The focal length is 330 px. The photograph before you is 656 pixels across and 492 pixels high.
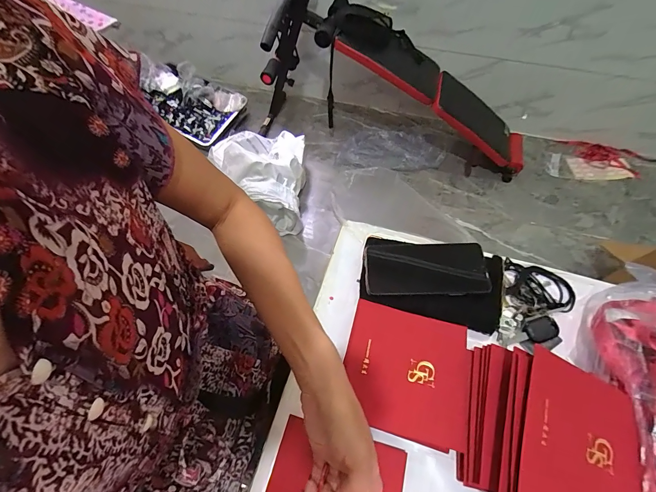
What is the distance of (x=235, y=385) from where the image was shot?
0.438 metres

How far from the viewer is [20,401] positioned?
175 mm

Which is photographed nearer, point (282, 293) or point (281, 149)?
point (282, 293)

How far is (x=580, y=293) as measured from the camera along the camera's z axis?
473 mm

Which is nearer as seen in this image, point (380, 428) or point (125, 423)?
point (125, 423)

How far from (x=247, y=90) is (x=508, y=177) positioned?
5.083 feet

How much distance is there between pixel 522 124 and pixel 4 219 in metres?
1.983

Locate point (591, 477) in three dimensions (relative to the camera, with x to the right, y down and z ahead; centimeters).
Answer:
(24.3, 21.3, 30.3)

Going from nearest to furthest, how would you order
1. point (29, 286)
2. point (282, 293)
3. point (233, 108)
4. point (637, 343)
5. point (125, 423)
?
1. point (29, 286)
2. point (125, 423)
3. point (282, 293)
4. point (637, 343)
5. point (233, 108)

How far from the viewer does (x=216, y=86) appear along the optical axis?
1.793 m

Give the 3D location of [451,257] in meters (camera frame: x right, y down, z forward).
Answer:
(0.176, 0.016, 0.470)

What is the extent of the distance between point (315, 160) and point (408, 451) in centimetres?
150.5

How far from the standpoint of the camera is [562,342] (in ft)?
1.426

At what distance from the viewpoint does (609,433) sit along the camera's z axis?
1.070ft

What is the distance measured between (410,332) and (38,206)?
37.4 centimetres

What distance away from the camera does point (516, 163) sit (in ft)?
5.049

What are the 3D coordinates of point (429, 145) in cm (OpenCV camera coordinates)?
(51.8, -51.2, 167.7)

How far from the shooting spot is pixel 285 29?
1.538 metres

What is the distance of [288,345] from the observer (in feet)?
1.067

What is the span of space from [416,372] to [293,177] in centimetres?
116.6

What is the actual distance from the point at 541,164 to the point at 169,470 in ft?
6.046

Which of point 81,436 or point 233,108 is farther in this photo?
point 233,108

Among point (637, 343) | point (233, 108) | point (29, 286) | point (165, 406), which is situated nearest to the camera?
point (29, 286)
